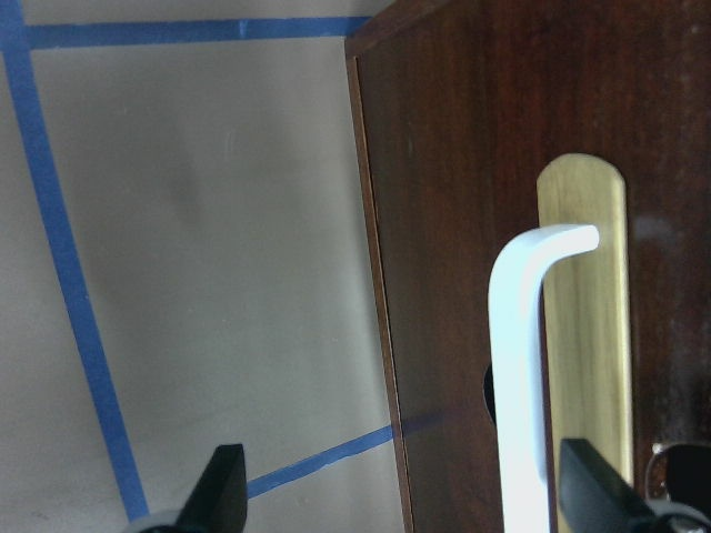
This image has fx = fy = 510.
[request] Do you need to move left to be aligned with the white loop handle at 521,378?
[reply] no
